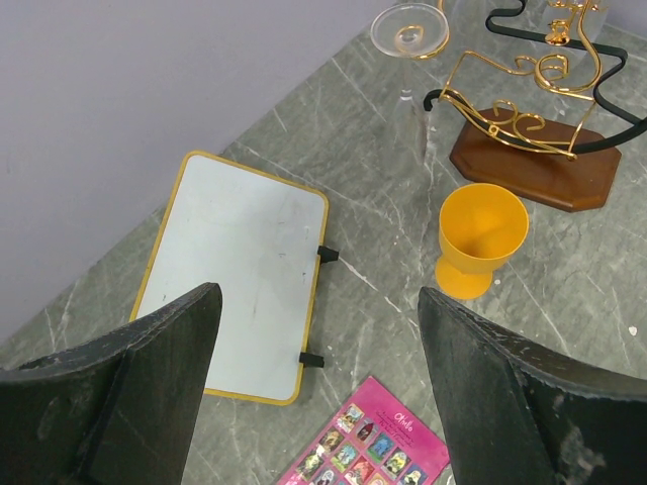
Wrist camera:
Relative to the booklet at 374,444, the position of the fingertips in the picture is higher.
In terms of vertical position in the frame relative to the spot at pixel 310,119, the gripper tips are further down.
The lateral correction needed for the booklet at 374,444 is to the right.
